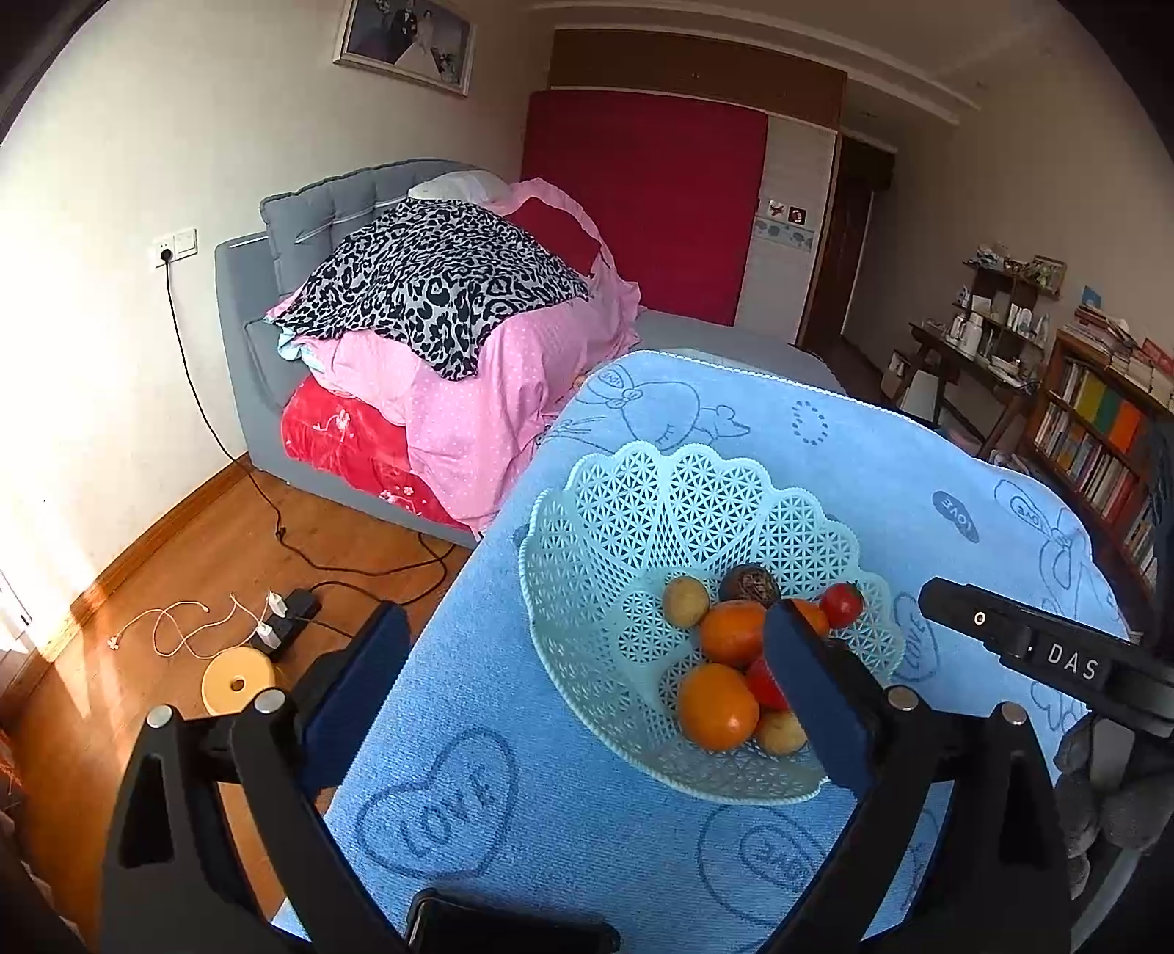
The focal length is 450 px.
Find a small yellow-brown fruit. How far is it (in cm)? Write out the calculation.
Position in the image: (684, 600)
Edges: (678, 628), (692, 577)
Size in pixels = √((692 - 678)² + (628 - 577)²) = 53 px
Physical size ≈ 2.9 cm
Depth = focal length × physical size / size in pixels = 450 × 2.9 / 53 = 24.6 cm
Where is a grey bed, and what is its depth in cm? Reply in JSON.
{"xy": [243, 309], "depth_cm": 110.1}
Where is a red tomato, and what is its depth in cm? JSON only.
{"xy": [842, 604], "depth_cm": 21.5}
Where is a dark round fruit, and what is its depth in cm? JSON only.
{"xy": [749, 585], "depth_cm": 24.9}
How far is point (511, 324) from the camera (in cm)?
100.5
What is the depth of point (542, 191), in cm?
195.3
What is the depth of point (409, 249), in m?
1.149
